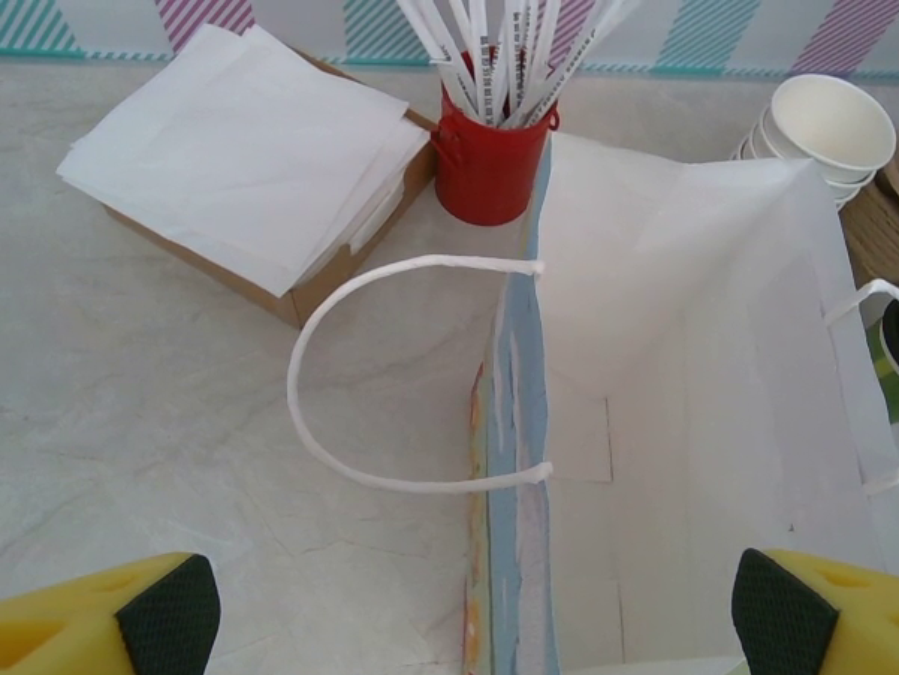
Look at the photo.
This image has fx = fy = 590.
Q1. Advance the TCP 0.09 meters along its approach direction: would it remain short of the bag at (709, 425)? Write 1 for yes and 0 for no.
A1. 1

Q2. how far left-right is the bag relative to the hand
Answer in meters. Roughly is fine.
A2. right 0.12 meters

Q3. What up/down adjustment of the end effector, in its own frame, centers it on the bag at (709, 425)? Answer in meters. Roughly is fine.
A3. down 0.09 meters

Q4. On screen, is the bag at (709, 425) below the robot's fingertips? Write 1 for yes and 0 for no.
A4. 0

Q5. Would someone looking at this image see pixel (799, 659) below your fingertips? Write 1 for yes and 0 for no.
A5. 1

